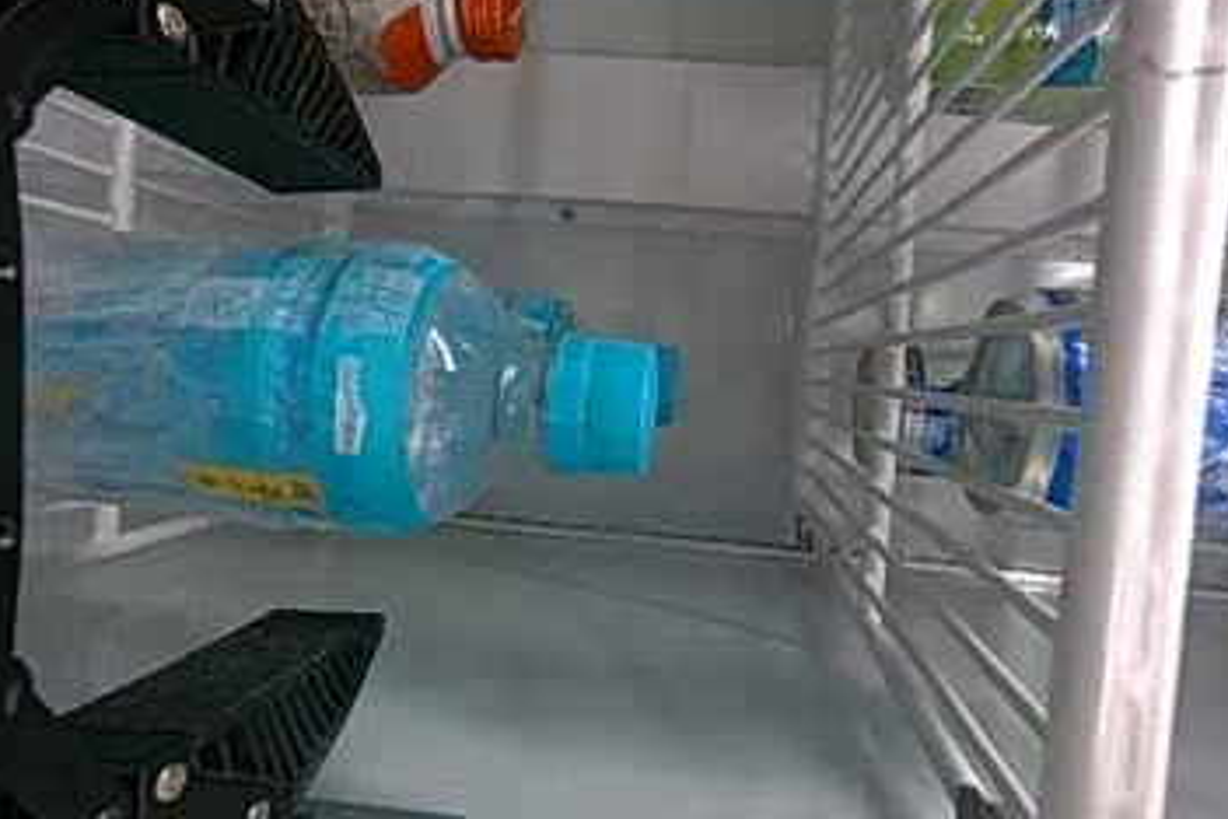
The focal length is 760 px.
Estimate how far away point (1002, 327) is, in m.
0.150
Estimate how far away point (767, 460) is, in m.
0.446
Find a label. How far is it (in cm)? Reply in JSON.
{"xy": [243, 484], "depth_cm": 15.3}
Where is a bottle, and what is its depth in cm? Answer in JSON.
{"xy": [299, 386], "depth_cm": 14.4}
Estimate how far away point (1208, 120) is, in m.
0.098
